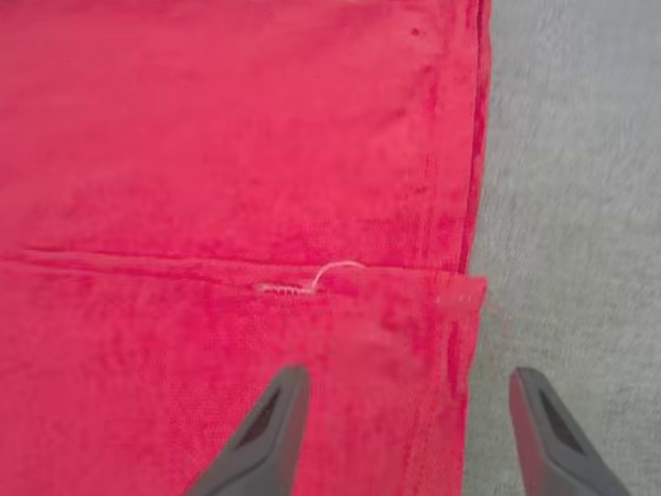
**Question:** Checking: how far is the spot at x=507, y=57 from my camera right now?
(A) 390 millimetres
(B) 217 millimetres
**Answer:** B

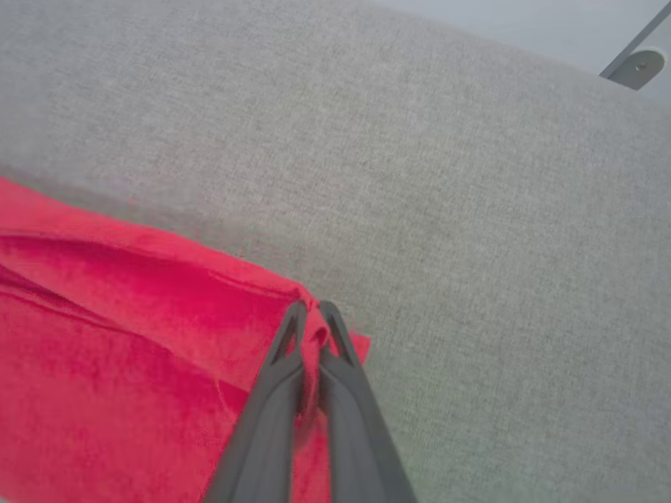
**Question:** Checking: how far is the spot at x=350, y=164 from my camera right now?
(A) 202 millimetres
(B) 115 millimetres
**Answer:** A

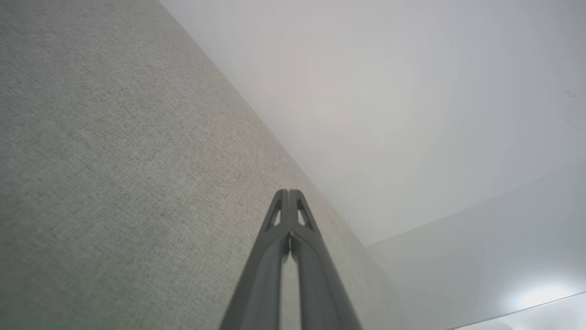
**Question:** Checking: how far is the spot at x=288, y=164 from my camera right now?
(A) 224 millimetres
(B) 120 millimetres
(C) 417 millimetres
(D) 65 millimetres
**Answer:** C

